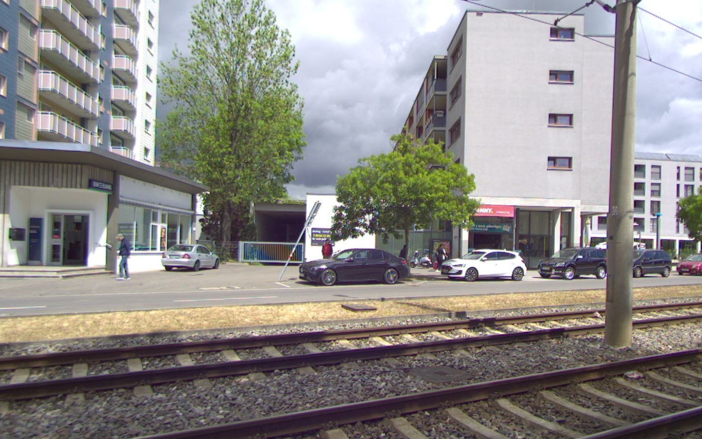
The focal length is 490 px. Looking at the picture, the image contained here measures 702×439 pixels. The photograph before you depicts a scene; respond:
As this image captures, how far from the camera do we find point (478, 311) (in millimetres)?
10749

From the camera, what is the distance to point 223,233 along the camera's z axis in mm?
37040

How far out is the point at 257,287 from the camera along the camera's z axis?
626 inches

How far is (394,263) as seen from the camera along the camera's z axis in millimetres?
20786

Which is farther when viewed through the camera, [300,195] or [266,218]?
[266,218]

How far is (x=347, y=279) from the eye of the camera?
19224 millimetres

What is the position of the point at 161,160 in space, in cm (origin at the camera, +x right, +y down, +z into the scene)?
(-1382, -412, 3609)

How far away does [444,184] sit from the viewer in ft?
72.7

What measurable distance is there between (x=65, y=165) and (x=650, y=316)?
814 inches

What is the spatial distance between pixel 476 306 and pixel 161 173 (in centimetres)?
1985

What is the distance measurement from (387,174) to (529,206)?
20.0 meters

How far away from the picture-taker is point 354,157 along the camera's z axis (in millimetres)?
22634

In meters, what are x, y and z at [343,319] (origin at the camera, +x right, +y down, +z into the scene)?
(-0.15, 1.82, 9.26)

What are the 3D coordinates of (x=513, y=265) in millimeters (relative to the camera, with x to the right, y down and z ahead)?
(7939, 2167, 23803)

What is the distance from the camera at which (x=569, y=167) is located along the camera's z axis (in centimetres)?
3269

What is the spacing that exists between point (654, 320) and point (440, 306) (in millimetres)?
4441

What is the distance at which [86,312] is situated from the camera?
867 centimetres

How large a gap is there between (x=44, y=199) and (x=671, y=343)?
23.0m

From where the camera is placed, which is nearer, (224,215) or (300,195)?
(224,215)

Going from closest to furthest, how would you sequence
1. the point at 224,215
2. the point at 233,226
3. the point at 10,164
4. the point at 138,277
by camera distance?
the point at 138,277 < the point at 10,164 < the point at 224,215 < the point at 233,226

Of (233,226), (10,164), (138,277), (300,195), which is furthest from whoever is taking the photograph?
(233,226)

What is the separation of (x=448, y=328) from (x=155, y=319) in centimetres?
522

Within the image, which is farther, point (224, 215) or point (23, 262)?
point (224, 215)
